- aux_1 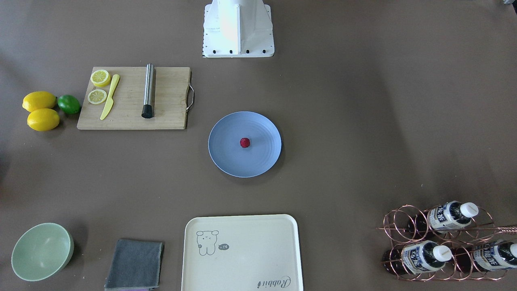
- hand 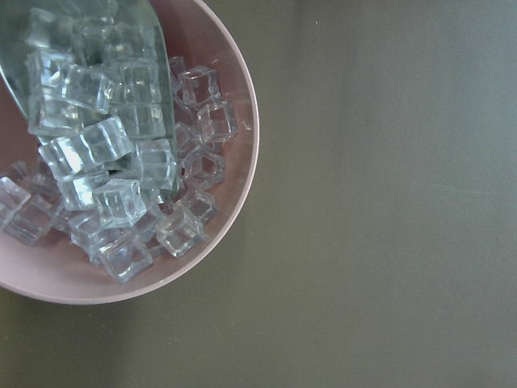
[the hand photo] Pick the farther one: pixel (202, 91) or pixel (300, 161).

pixel (300, 161)

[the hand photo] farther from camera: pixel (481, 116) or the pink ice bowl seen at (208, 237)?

pixel (481, 116)

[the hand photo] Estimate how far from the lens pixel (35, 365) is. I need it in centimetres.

approx. 30.7 centimetres

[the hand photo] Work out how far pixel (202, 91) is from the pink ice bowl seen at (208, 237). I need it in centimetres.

approx. 10.3 centimetres

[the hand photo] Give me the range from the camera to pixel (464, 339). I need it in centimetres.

approx. 33.9 centimetres

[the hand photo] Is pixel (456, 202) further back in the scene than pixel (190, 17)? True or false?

true

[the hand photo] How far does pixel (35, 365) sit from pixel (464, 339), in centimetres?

approx. 37.4 centimetres

